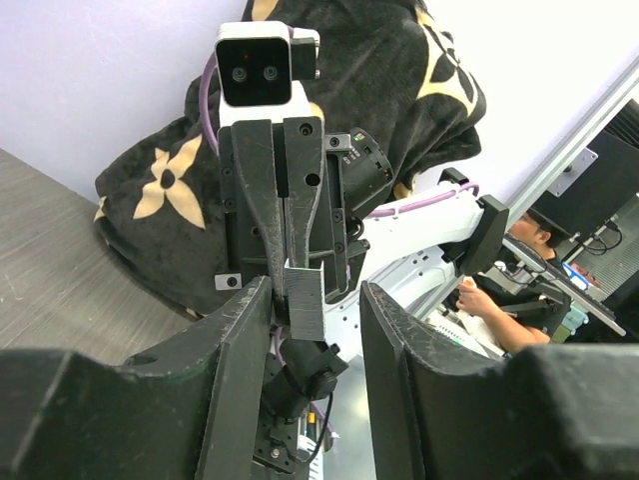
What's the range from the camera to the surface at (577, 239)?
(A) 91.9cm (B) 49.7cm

(A)

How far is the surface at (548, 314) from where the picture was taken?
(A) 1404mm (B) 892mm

(A)

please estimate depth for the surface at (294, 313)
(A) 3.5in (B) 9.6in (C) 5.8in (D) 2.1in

(C)

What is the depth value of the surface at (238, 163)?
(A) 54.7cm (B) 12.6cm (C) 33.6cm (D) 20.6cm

(D)

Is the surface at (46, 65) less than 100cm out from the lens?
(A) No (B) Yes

(B)

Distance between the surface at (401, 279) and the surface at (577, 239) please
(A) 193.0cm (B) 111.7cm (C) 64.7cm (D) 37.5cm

(C)

